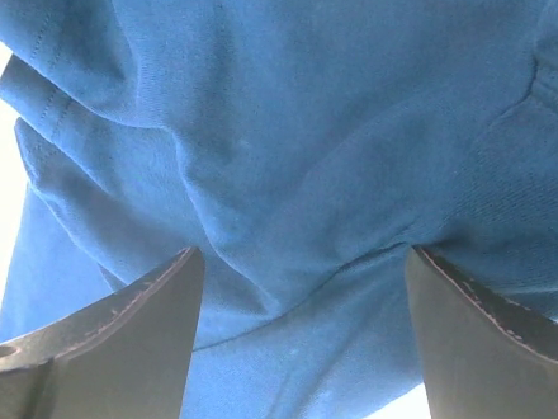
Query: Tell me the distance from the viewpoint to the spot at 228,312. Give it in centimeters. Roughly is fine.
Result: 21 centimeters.
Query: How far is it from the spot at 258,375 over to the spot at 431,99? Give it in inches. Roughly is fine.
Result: 5 inches.
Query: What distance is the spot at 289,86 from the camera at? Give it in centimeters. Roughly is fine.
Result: 17 centimeters.
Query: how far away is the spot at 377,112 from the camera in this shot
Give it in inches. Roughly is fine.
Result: 6 inches.
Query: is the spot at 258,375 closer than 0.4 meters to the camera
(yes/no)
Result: Yes.
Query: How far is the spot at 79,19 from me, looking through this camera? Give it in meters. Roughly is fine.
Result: 0.20 meters.
